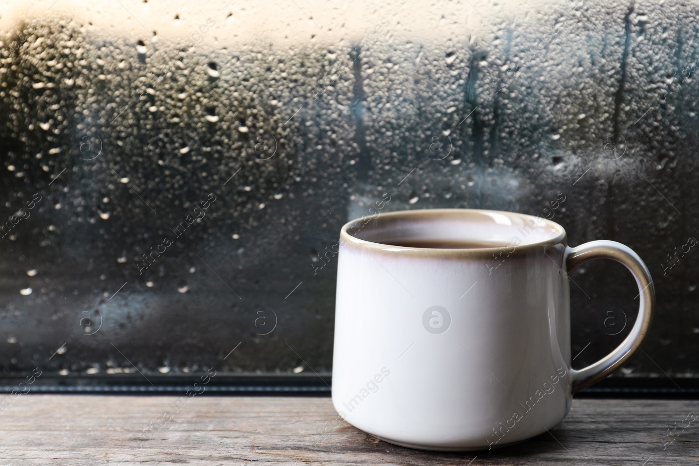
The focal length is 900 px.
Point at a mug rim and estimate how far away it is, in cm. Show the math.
Pixel: (449, 251)
Edge pixels: (340, 232), (566, 234)
Size in pixels = √((566 − 340)² + (234 − 232)²) = 226 px
Real size ≈ 8.5 cm
Depth = focal length × real size ÷ size in pixels = 900 × 8.5 ÷ 226 = 33.8 cm
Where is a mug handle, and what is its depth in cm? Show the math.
Pixel: (643, 306)
Edge pixels: (612, 371), (617, 243)
Size in pixels = √((617 − 612)² + (371 − 243)²) = 128 px
Real size ≈ 5.0 cm
Depth = focal length × real size ÷ size in pixels = 900 × 5.0 ÷ 128 = 35.2 cm
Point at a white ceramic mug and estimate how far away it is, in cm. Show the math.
Pixel: (463, 326)
Edge pixels: (335, 346), (653, 301)
Size in pixels = √((653 − 335)² + (346 − 301)²) = 321 px
Real size ≈ 11.9 cm
Depth = focal length × real size ÷ size in pixels = 900 × 11.9 ÷ 321 = 33.4 cm
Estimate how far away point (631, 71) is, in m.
0.410
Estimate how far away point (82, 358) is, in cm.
43.7
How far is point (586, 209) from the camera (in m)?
0.418
